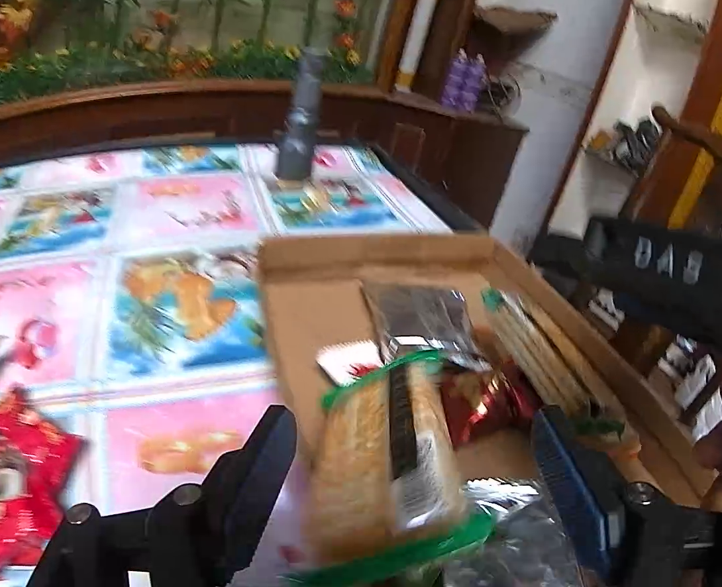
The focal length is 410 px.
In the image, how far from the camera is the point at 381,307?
255 mm

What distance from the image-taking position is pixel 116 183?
0.380m

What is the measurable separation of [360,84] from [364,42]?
6.12 inches

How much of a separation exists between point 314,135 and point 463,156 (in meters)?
1.113

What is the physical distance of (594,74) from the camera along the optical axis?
1.148 m

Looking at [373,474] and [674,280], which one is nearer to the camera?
[674,280]

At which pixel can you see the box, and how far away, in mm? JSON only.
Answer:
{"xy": [311, 321], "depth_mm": 262}

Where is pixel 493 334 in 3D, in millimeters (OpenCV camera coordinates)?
(83, 26, 245)

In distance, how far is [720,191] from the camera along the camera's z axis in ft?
1.728

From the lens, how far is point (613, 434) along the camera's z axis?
0.573 ft

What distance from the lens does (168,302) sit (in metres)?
0.255

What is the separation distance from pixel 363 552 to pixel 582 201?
1.364 m

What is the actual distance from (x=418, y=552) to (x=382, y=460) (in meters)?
0.036

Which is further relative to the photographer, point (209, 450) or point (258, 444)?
point (209, 450)

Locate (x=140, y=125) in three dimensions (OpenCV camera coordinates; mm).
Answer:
(-646, -476, 976)

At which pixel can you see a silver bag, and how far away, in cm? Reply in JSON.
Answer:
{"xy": [503, 573], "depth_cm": 11.7}

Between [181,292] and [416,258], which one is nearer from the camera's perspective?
[181,292]

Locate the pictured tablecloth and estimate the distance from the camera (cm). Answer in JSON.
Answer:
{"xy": [172, 228], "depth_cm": 32.8}

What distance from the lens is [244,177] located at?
439 millimetres

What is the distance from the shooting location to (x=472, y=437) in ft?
0.621

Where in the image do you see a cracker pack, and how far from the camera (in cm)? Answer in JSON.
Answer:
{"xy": [384, 454], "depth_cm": 12.8}
